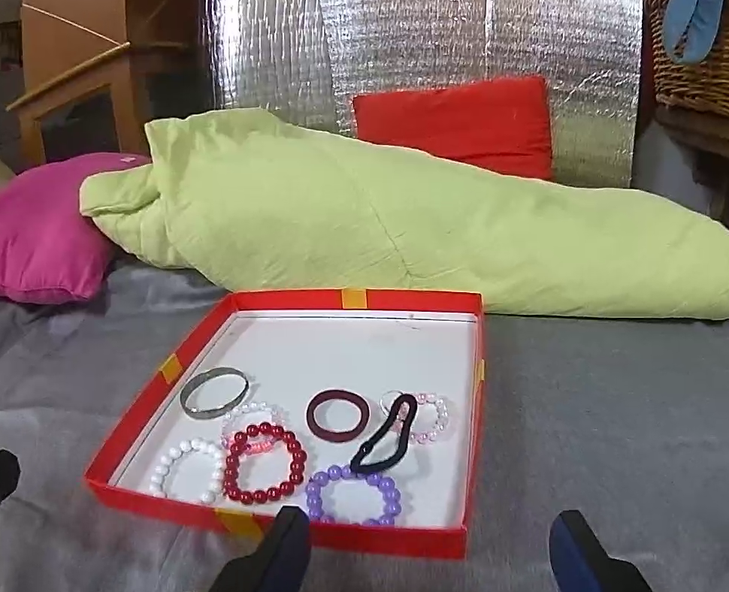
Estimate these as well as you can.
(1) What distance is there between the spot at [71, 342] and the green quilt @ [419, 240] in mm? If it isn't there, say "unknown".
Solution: approx. 468 millimeters
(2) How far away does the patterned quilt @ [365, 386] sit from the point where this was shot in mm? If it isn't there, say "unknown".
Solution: unknown
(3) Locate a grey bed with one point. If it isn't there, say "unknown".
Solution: [645, 435]
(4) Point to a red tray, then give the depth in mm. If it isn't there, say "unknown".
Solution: [369, 539], 217 millimeters
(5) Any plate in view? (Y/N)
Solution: N
